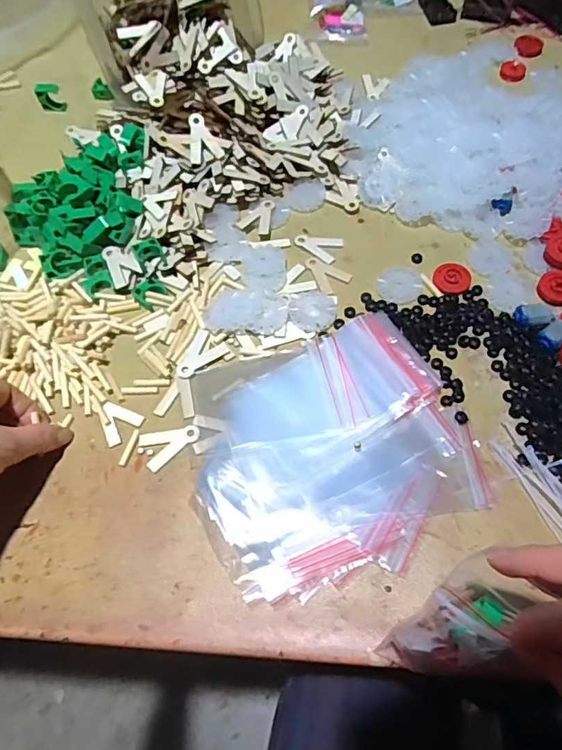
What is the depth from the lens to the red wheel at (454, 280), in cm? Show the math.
Edge pixels: (431, 279), (472, 279)
Actual size across the line of sight ~ 3.6 cm
Size in the image = 472 - 431 = 41 px
Focal length ~ 500 px
Distance from the camera = focal length * actual size / size in the image = 500 * 3.6 / 41 = 43.9 cm
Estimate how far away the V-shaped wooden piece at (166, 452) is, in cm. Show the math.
Edge pixels: (147, 468), (198, 427)
Actual size across the line of sight ~ 4.9 cm
Size in the image = sqrt((198 - 147)**2 + (468 - 427)**2) = 65 px
Distance from the camera = focal length * actual size / size in the image = 500 * 4.9 / 65 = 37.7 cm
